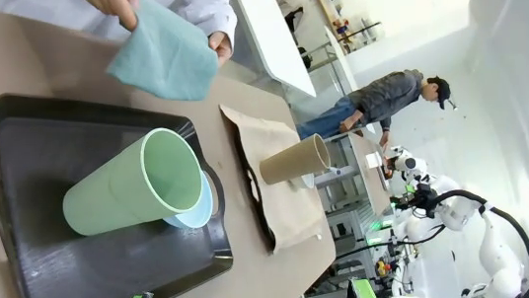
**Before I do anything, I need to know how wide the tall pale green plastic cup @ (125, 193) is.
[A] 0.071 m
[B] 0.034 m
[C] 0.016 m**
A

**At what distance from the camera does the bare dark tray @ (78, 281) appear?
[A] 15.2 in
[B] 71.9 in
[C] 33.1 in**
A

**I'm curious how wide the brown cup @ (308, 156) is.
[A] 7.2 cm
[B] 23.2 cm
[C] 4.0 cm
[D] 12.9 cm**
A

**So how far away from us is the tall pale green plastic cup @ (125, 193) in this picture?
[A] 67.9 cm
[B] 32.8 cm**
B

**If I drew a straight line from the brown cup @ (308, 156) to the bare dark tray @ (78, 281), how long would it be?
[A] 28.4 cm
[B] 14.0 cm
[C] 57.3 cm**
C

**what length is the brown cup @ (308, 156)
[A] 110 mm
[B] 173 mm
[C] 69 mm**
B

